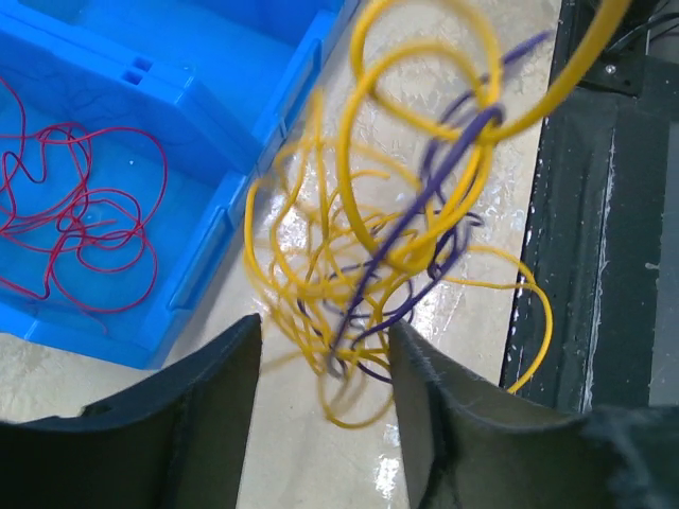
<question>Assess if the point at (465, 59) is at a larger distance from the camera than the point at (33, 369). Return a boolean.</question>
<answer>True</answer>
<question>The point at (186, 210) is how far from the point at (328, 246)? Use cm. Roughly is fine. Just the number.</question>
<answer>12</answer>
<question>which one closer to camera, the point at (604, 82) or the point at (186, 210)?</question>
<answer>point at (186, 210)</answer>
<question>How far into the scene is the point at (328, 246), counting from the camera? Use cm. Roughly is fine. Just the number.</question>
<answer>33</answer>
